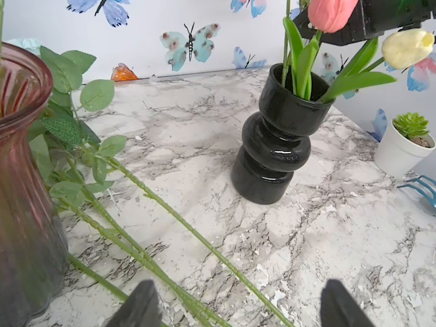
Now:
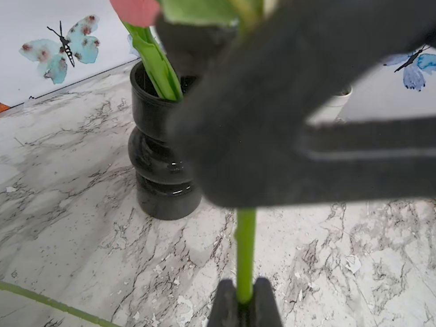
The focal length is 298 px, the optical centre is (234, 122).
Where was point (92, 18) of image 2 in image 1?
[216, 26]
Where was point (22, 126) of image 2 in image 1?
[149, 95]
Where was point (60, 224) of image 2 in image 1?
[172, 176]
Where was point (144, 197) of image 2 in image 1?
[240, 176]
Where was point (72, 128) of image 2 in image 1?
[184, 107]
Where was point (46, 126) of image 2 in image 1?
[165, 100]
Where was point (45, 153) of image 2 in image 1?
[163, 119]
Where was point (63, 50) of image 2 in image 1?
[187, 45]
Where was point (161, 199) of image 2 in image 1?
[255, 180]
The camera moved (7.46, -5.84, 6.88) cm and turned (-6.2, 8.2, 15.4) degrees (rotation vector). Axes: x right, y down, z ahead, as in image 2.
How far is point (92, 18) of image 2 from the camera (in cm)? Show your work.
Same point in image 1: (216, 26)
Lens distortion: small, but non-square pixels can throw off triangulation
Estimated depth ~ 58.1 cm
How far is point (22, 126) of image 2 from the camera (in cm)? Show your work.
Same point in image 1: (149, 95)
Lens distortion: small
Without the rotation = (149, 95) rotated by (6.2, -8.2, -15.4) degrees = (91, 91)
Parallax in x = 91 - 22 = 69 px
Pixels from centre = 91 - 234 = -143 px
Depth = (focal length * move right - pixels from centre * move ahead) / parallax = (298 * 7.46 - (-143) * 6.88) / 69 = (2223.08 - (-983.84)) / 69 = 3206.92 / 69 = 46.5 cm
